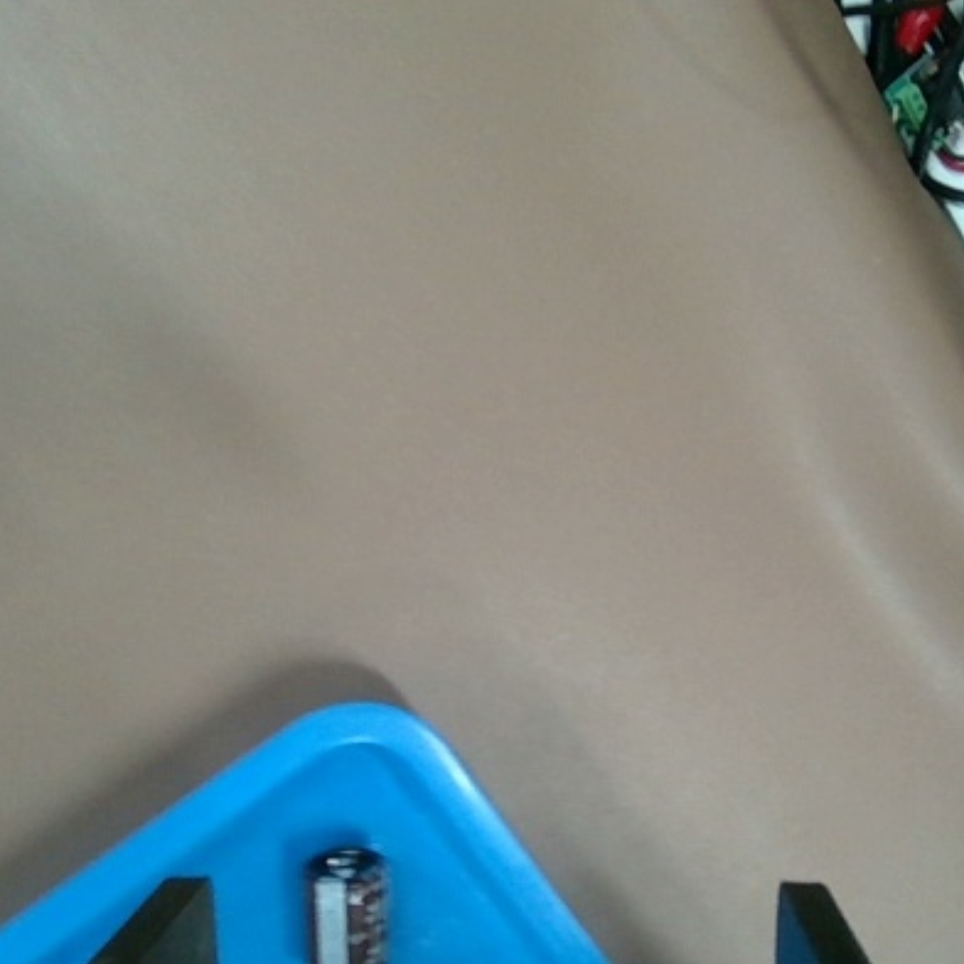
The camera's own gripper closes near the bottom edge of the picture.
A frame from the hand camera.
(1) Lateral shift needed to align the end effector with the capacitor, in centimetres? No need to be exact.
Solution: Left by 6cm.
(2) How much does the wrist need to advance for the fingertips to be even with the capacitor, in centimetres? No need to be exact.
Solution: Approx. 17cm.
